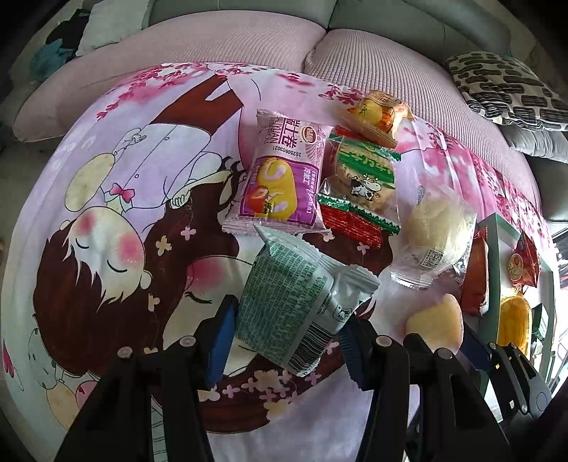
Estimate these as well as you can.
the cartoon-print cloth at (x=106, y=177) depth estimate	14.0 cm.
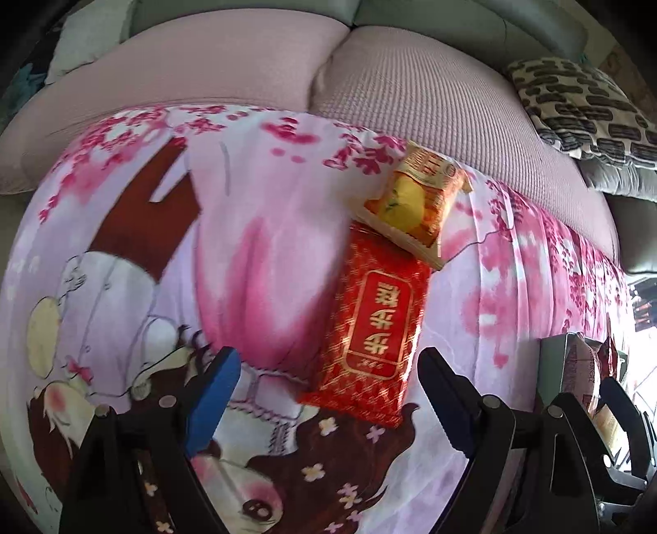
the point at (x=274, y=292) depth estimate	14.1 cm.
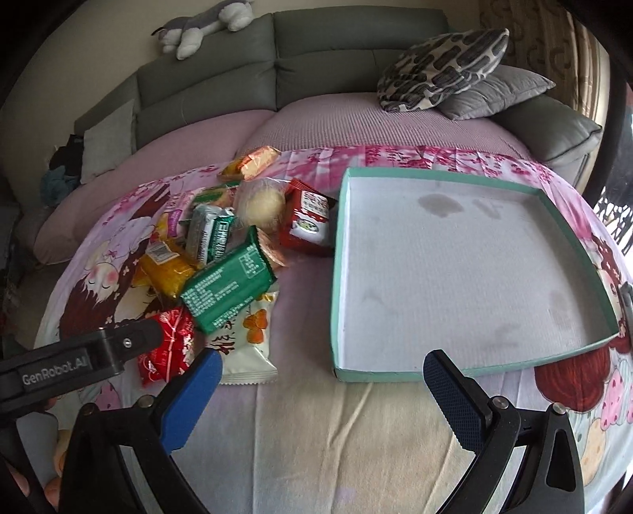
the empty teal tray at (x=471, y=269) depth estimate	19.7 cm.
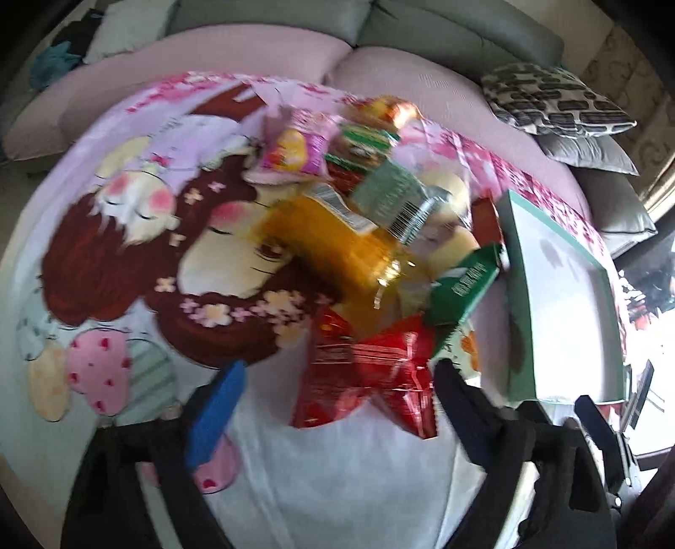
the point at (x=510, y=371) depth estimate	17.8 cm.
